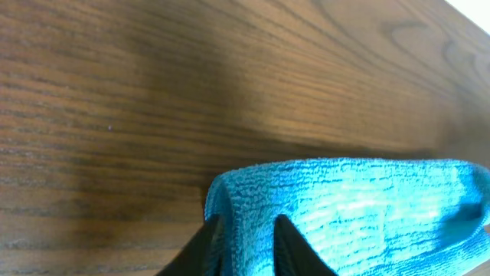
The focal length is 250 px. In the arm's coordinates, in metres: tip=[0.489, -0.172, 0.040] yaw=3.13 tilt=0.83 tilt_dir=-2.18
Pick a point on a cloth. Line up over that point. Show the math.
Cloth: at (388, 215)
Going straight down, the gripper lands at: (237, 224)
Error right in the picture ≈ 0.144 m
Error up in the picture ≈ -0.004 m
Picture right, in the arm's axes = (cos(yaw), sin(yaw)) = (cos(3.13), sin(3.13)) = (-1.000, 0.012)
Picture up, in the arm's axes = (-sin(yaw), cos(yaw)) = (-0.012, -1.000)
Move = error right × picture right + error up × picture up = 0.144 × (-1.000, 0.012) + (-0.004) × (-0.012, -1.000) = (-0.144, 0.006) m
Goal = tip + move = (0.489, -0.172) + (-0.144, 0.006) = (0.345, -0.166) m
Distance to move = √((-0.144)² + 0.006²) = 0.144 m
Lined up to begin with (within 0.02 m)? 0.144 ≥ 0.02, so no
